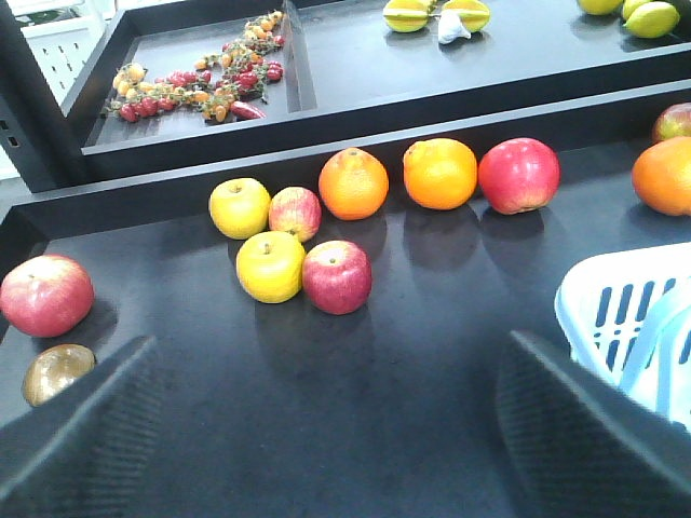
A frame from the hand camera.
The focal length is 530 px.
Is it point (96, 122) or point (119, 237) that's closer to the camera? point (119, 237)
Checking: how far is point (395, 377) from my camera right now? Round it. approximately 52 cm
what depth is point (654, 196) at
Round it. approximately 61 cm
